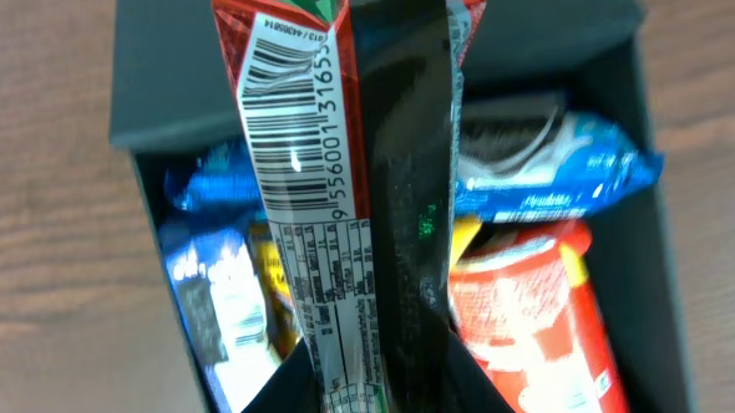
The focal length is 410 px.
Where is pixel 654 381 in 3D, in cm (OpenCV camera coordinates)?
(12.6, 7.7, 17.2)

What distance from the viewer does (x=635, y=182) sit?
5.69 inches

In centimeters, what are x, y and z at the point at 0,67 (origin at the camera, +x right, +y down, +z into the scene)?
(-20.6, -7.8, 23.1)

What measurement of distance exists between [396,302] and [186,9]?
0.532 feet

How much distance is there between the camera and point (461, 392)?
0.064 metres

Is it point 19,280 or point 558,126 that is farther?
point 19,280

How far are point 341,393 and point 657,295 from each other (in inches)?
5.95

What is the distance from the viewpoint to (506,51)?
14.3cm

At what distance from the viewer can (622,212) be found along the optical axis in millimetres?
169

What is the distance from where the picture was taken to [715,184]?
0.223 meters

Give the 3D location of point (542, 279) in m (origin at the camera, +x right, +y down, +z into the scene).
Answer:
(0.071, 0.030, 0.162)

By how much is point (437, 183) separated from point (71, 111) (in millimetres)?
253

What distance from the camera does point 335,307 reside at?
64 millimetres

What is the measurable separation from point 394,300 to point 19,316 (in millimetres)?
285

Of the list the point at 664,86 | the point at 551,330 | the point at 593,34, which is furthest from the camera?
the point at 664,86

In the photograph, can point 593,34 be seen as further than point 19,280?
No

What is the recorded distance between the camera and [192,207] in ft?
0.516

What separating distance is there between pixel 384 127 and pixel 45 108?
0.260m

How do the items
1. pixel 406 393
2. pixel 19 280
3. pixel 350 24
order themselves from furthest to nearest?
pixel 19 280 > pixel 406 393 > pixel 350 24

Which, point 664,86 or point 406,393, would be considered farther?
point 664,86

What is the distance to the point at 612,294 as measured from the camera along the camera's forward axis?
7.42 inches

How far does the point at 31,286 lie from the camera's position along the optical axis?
0.800ft

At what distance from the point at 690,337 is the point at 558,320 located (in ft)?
0.451
